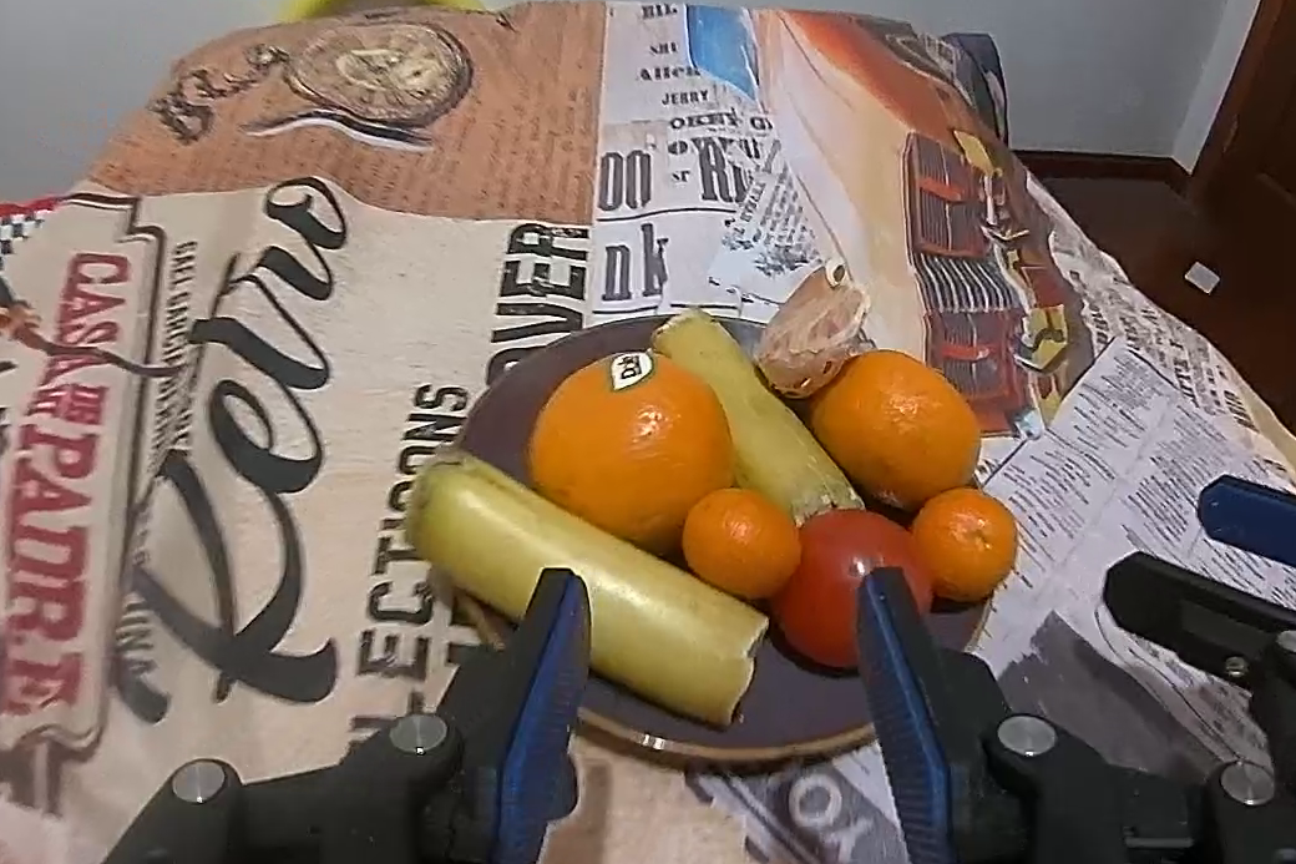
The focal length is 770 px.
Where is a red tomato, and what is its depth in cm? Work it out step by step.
Pixel: (846, 544)
Edge pixels: (782, 633), (907, 533)
Span in the image = sqrt((907 - 782)^2 + (633 - 533)^2) = 160 px
Actual span ≈ 4.7 cm
Distance = focal length * actual span / span in the image = 770 * 4.7 / 160 = 22.6 cm
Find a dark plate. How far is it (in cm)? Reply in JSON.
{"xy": [798, 712], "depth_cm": 21.1}
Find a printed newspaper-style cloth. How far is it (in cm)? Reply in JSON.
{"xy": [126, 549], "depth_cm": 21.2}
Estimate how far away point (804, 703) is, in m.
0.215
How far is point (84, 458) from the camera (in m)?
0.226
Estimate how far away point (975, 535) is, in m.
0.233
